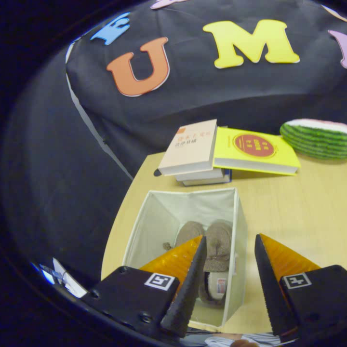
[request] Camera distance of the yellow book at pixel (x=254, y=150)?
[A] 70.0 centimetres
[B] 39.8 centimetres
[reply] B
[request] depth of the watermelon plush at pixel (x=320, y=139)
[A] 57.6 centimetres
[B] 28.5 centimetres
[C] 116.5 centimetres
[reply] B
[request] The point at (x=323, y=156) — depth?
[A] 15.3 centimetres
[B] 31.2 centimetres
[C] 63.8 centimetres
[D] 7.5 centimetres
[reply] B
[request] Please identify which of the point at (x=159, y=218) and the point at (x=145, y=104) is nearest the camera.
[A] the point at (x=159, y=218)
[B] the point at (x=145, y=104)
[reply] A
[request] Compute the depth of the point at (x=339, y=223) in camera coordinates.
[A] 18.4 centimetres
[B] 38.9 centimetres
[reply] A
